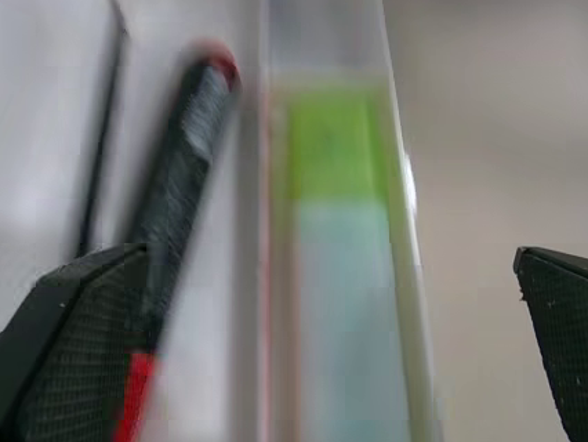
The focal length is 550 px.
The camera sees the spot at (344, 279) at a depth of 13.5 cm.
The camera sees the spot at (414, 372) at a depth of 12.5 cm.
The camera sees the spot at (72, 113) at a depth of 14.9 cm.
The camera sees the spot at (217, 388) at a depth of 13.1 cm.
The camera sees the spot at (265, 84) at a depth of 16.6 cm.
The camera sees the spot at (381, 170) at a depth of 14.8 cm.
